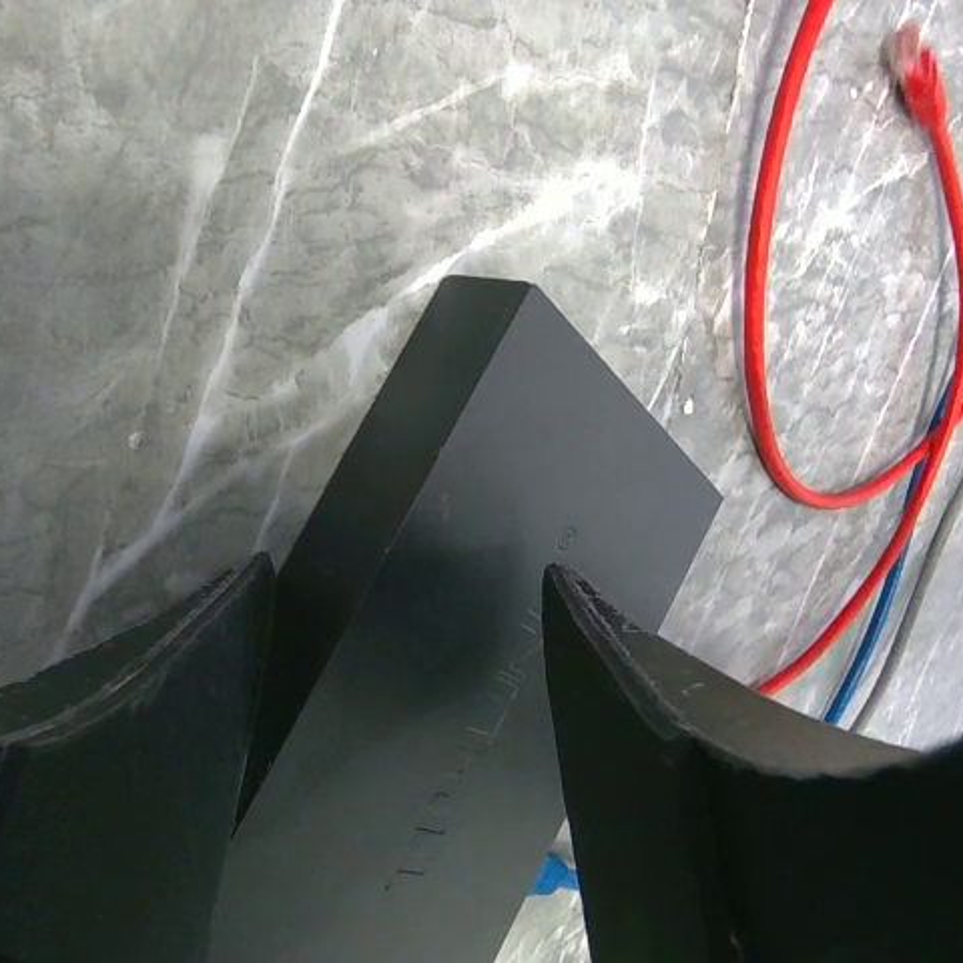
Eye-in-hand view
1. Compute the distance along the gripper's forward axis from the finger tips to the red plug at (913, 65). Measure in cm.
20.5 centimeters
2. Does reaching the red plug at (913, 65) mean moving the hand left or right?
right
